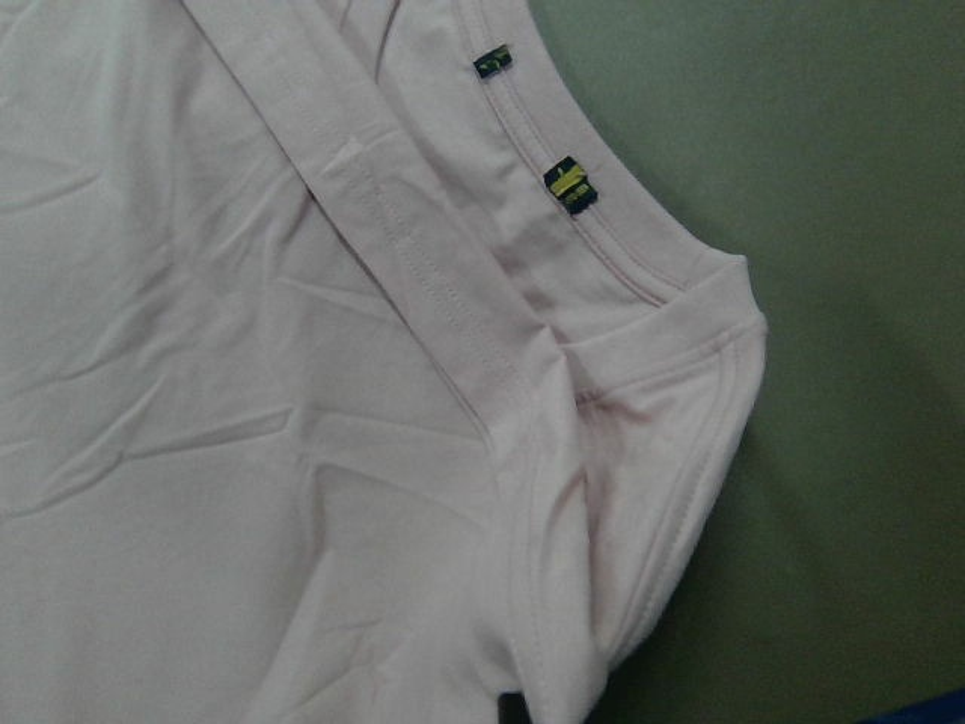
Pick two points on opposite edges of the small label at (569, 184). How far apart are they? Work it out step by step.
True size ~ 1.7 cm
Opposite edges: (556, 166), (586, 206)
Size in the image = sqrt((586 - 556)**2 + (206 - 166)**2) = 50 px
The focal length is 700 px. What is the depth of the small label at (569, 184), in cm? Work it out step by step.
Depth = focal length * true size / size in the image = 700 * 1.7 / 50 = 23.8 cm
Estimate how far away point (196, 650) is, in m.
0.262
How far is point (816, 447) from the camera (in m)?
0.230
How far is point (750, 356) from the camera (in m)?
0.218
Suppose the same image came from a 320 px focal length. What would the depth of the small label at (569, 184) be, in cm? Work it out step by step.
Depth = focal length * true size / size in the image = 320 * 1.7 / 50 = 10.9 cm
